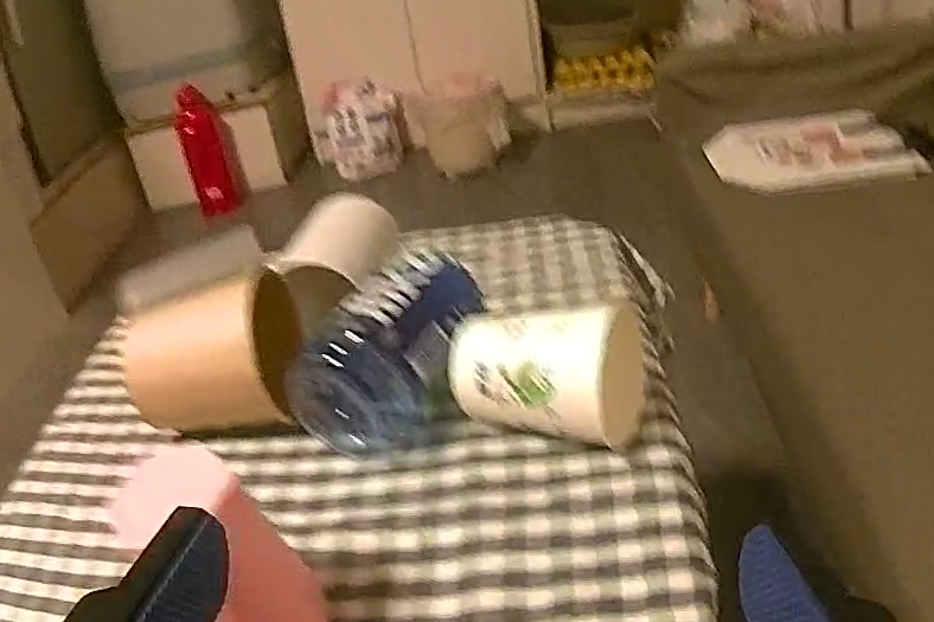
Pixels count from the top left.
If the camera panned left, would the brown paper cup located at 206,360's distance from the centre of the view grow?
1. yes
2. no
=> 2.
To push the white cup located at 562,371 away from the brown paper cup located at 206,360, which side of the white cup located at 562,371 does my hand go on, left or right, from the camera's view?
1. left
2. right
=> 1.
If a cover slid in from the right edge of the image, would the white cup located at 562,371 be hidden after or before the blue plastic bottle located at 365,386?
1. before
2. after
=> 1.
